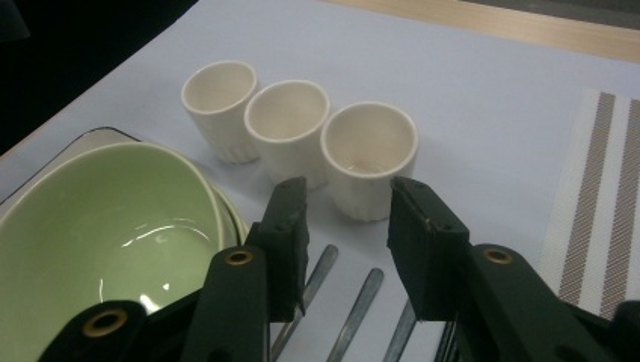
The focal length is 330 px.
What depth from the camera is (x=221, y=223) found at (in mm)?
133

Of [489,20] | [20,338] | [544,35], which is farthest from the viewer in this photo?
[489,20]

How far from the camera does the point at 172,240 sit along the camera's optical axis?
196mm

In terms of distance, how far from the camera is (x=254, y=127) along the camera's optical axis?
24.2 centimetres

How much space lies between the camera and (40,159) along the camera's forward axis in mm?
343

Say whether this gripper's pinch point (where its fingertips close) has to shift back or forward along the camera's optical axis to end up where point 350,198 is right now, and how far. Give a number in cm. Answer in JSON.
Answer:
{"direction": "forward", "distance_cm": 11.2}

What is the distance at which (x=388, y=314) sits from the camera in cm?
21.5

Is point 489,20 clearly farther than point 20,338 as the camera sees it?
Yes

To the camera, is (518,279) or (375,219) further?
(375,219)

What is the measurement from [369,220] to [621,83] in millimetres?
264

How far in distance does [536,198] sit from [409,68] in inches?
6.91

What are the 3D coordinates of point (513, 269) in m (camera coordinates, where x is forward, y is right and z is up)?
(0.065, 0.039, -0.017)

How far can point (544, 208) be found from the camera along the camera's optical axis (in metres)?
0.239

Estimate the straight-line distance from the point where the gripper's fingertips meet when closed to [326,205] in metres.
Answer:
0.153

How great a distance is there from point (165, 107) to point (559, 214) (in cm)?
38.1

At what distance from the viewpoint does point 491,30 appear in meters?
0.379

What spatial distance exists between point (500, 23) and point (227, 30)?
13.36 inches

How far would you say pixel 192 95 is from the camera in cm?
26.8

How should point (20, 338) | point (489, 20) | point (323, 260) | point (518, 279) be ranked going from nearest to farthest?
point (518, 279) < point (20, 338) < point (323, 260) < point (489, 20)

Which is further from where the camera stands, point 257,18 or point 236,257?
point 257,18

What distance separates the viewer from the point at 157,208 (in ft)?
0.630

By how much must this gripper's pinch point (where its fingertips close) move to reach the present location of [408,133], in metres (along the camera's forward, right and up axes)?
(0.102, 0.049, 0.038)

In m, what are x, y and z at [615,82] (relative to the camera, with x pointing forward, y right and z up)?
(0.294, 0.266, 0.090)

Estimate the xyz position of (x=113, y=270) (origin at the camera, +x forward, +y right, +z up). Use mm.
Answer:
(190, -120, -52)

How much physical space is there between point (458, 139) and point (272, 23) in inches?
11.22

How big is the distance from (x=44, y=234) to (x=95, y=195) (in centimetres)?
3.0

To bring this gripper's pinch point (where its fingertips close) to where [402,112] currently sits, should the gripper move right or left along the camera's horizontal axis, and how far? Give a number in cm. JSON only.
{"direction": "right", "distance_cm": 4.6}
